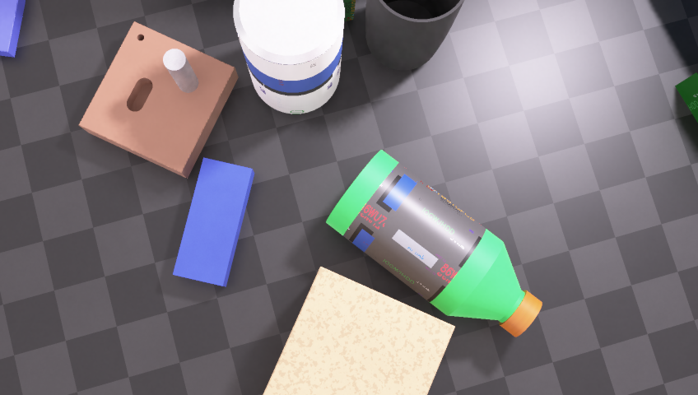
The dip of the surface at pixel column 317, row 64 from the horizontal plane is 90°.
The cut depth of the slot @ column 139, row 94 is 0.014 m.
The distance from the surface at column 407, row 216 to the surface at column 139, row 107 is 0.213 m.
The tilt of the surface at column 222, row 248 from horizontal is 0°.
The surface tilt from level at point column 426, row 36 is 89°.
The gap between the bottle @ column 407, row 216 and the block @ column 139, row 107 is 0.107 m.
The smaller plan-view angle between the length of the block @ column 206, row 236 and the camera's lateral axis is 77°.
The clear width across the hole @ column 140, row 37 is 0.005 m.
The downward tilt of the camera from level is 81°.
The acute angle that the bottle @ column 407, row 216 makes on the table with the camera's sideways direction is 38°.
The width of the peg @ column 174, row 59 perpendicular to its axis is 0.015 m.
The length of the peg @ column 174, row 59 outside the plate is 0.051 m.
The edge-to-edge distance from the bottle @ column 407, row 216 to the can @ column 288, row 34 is 0.057 m.
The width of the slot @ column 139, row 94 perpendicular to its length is 0.012 m.
